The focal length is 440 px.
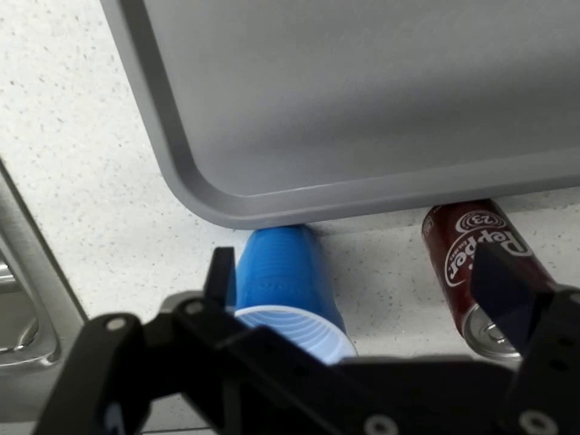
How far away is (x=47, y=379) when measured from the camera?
0.439 m

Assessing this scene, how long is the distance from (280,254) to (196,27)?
0.149m

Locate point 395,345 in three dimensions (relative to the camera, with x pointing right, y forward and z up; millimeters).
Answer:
(92, 391, -112)

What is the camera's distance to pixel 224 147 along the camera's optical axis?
1.005ft

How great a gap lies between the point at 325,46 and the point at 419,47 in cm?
5.6

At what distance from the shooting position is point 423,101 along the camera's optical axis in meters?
0.284

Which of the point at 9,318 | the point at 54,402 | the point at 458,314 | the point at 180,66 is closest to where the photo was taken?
the point at 54,402

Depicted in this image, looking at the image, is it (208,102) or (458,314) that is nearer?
(458,314)

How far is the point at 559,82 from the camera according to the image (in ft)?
0.900

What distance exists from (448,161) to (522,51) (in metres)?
0.076

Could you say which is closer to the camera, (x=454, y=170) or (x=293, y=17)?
(x=293, y=17)

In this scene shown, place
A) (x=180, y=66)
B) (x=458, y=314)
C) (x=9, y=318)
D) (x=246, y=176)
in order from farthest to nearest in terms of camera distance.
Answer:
(x=9, y=318) > (x=246, y=176) > (x=180, y=66) > (x=458, y=314)

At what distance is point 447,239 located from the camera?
0.927 ft

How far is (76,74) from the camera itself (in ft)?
0.940

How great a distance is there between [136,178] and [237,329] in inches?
9.84

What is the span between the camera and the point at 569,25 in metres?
0.259

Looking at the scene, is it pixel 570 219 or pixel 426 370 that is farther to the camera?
pixel 570 219

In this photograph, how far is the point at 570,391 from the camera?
78 millimetres

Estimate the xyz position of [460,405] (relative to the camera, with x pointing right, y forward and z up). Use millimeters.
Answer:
(32, 85, -35)

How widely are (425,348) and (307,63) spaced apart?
0.262m

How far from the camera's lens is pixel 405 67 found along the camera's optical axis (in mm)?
274

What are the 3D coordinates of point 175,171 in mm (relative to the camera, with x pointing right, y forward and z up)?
(-81, 308, 32)

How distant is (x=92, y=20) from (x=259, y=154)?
133 mm
